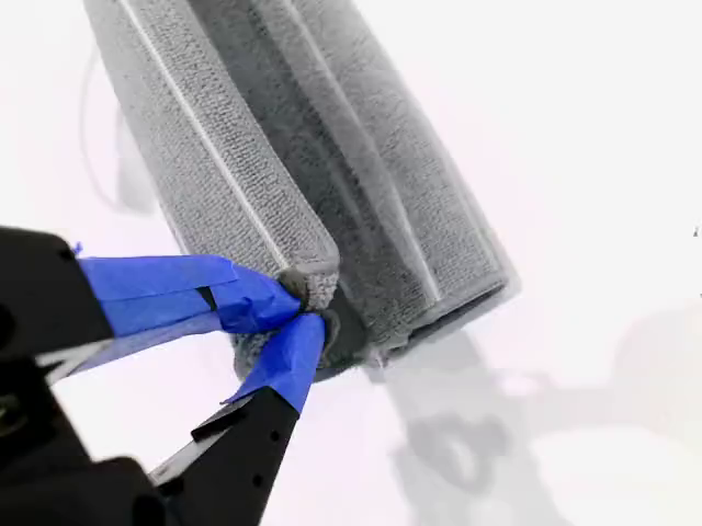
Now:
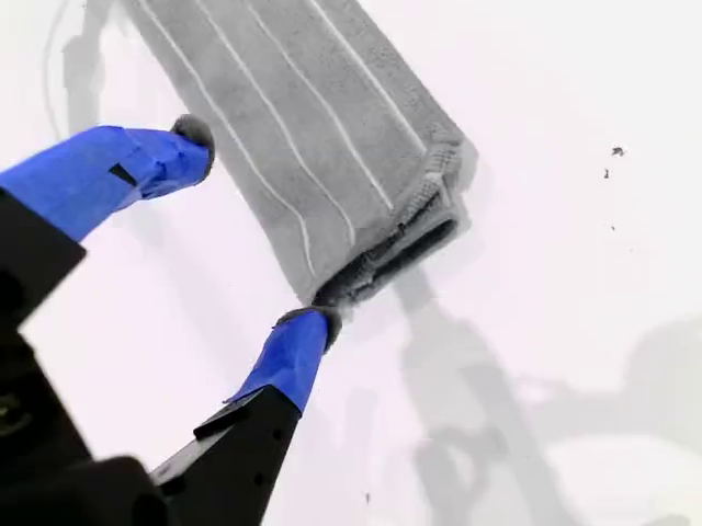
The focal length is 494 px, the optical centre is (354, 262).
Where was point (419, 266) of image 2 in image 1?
[461, 329]
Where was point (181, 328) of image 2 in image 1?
[193, 383]
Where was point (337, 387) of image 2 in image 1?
[369, 458]
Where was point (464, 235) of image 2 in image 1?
[513, 296]
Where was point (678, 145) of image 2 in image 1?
out of view
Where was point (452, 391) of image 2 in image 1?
[502, 471]
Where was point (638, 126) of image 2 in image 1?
out of view
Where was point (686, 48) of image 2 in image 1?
out of view
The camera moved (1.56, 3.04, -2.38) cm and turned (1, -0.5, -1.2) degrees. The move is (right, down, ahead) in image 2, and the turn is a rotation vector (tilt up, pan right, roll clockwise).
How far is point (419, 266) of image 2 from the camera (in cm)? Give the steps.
Match in image 1: (461, 329)
Lens distortion: small
Without the rotation = (461, 329) rotated by (-1, 0.5, 1.2) degrees = (464, 340)
Disparity in y = 340 - 266 = 74 px
Pixels from centre = 340 - 262 = 78 px
Depth = (focal length · move down - pixels from centre · move ahead) / disparity = (494 · 3.04 - 78 · (-2.38)) / 74 = (1501.76 - (-185.64)) / 74 = 1687.4 / 74 = 22.8 cm
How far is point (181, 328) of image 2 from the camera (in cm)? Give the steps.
Match in image 1: (193, 383)
Lens distortion: small
Without the rotation = (193, 383) rotated by (-1, 0.5, 1.2) degrees = (194, 388)
Disparity in y = 388 - 328 = 60 px
Pixels from centre = 388 - 262 = 126 px
Depth = (focal length · move down - pixels from centre · move ahead) / disparity = (494 · 3.04 - 126 · (-2.38)) / 60 = (1501.76 - (-299.88)) / 60 = 1801.64 / 60 = 30.0 cm
